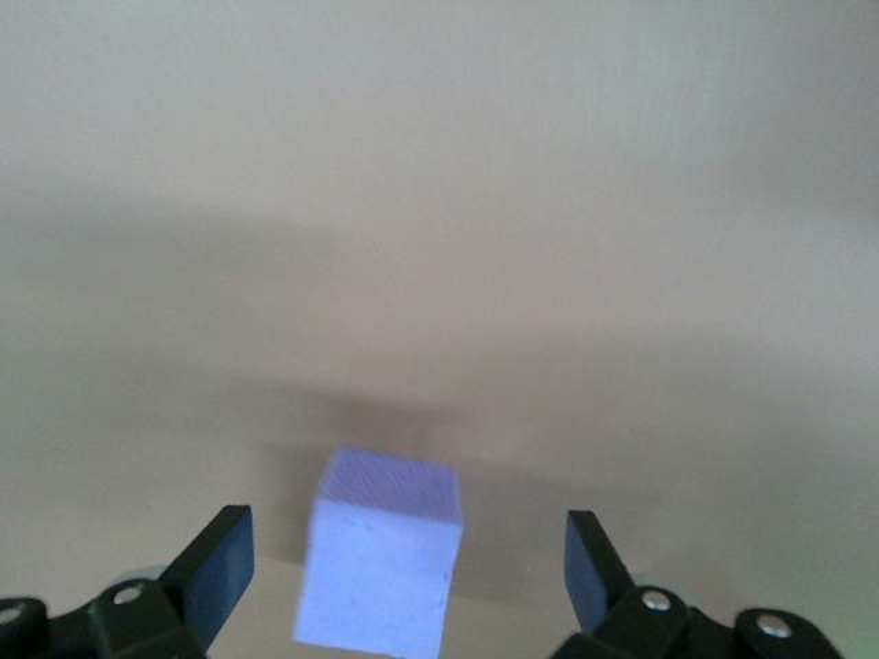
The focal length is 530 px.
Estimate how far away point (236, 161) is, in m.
0.23
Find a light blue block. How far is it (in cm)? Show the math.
Location: (386, 529)
Endpoints: (310, 542), (454, 564)
Apparent size = sqrt((454 - 310)^2 + (564 - 542)^2) = 146 px
Actual size: about 5.2 cm
Depth = focal length * actual size / apparent size = 530 * 5.2 / 146 = 18.9 cm
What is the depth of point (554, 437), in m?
0.26
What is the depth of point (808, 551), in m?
0.28
